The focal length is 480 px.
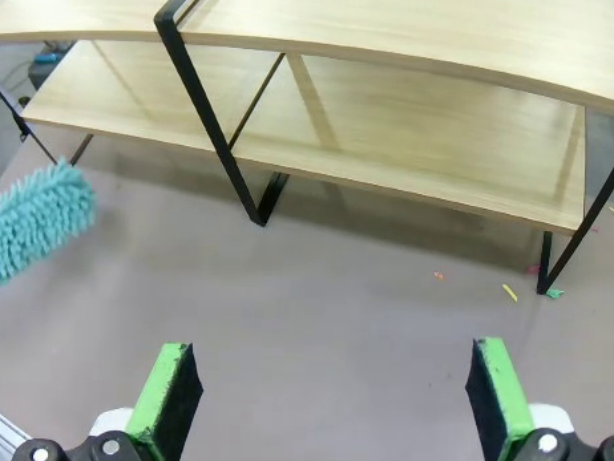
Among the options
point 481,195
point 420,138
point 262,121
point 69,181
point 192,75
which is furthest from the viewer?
point 69,181

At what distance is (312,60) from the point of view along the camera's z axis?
612mm

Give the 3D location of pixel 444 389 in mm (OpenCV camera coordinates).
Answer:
(163, 192, 539)

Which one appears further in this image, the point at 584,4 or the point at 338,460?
the point at 338,460

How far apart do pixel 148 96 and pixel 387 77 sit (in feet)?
1.079

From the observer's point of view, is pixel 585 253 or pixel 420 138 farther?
pixel 585 253

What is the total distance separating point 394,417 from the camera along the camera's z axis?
53.3 centimetres

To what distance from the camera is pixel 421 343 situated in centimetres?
57.1

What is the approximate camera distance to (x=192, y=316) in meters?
0.639

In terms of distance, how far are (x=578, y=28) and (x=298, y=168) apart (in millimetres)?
322

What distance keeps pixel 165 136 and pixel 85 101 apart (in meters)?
0.184

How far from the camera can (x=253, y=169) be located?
74.3 centimetres

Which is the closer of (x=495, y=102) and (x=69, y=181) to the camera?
(x=495, y=102)

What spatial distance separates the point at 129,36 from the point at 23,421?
1.853ft

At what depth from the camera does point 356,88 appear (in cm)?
57.3

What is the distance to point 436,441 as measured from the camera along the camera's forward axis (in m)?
0.511

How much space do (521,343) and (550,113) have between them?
28.4 cm

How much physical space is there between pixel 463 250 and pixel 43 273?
0.656m

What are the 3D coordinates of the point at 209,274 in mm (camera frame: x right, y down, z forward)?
(-137, 62, 666)

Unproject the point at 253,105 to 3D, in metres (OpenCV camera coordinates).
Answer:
(-0.068, -0.156, 0.588)

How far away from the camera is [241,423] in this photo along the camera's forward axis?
0.560 meters

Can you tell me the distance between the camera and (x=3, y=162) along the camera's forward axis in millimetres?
1868

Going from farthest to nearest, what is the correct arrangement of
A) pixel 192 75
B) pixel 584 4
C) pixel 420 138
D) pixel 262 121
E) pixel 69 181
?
pixel 69 181 → pixel 262 121 → pixel 420 138 → pixel 192 75 → pixel 584 4
